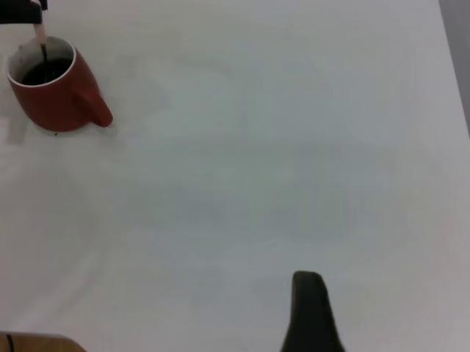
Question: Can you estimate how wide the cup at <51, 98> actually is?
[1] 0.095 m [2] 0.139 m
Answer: [1] 0.095 m

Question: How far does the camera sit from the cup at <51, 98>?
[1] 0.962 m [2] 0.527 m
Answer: [2] 0.527 m

